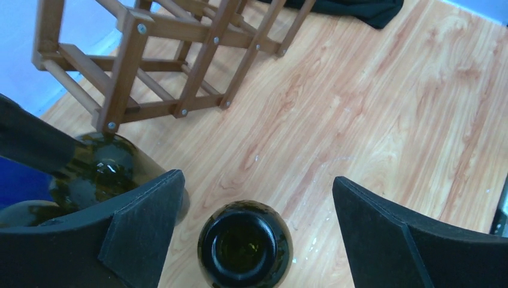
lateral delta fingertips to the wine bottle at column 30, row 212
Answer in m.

Measured left/right from the fingertips, the wine bottle at column 30, row 212 sits 0.170m left.

